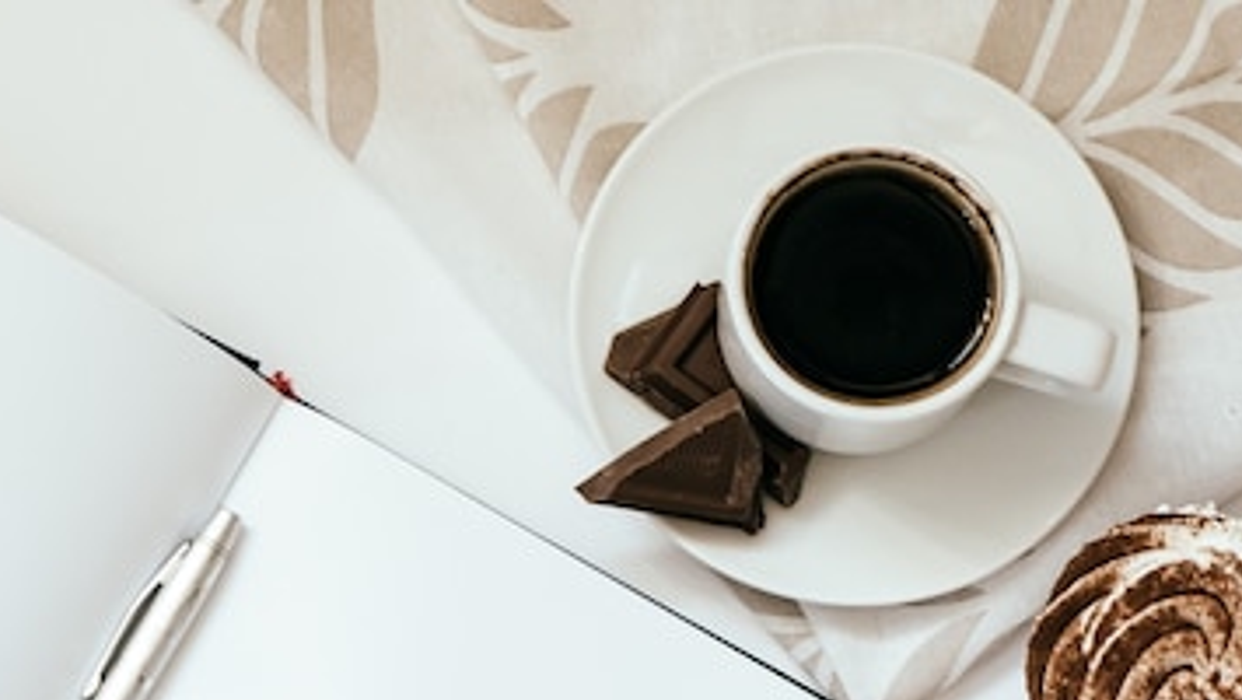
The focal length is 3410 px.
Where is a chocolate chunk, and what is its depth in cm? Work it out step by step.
Pixel: (690, 470)
Endpoints: (579, 491), (760, 456)
Size in pixels = sqrt((760 - 579)^2 + (491 - 456)^2) = 184 px
Real size ≈ 3.9 cm
Distance from the camera = focal length * real size / size in pixels = 3410 * 3.9 / 184 = 72.3 cm
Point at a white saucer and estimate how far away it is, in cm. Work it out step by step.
Pixel: (991, 439)
Endpoints: (711, 82), (1019, 551)
Size in pixels = sqrt((1019 - 711)^2 + (551 - 82)^2) = 561 px
Real size ≈ 12.1 cm
Distance from the camera = focal length * real size / size in pixels = 3410 * 12.1 / 561 = 73.5 cm
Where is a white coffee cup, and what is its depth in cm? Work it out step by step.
Pixel: (886, 302)
Endpoints: (725, 274), (1114, 348)
Size in pixels = sqrt((1114 - 725)^2 + (348 - 274)^2) = 396 px
Real size ≈ 8.2 cm
Distance from the camera = focal length * real size / size in pixels = 3410 * 8.2 / 396 = 70.6 cm
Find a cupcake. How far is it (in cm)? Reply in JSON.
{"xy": [1212, 680], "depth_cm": 69.7}
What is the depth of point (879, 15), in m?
0.74
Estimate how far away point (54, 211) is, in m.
0.75
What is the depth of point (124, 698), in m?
0.72
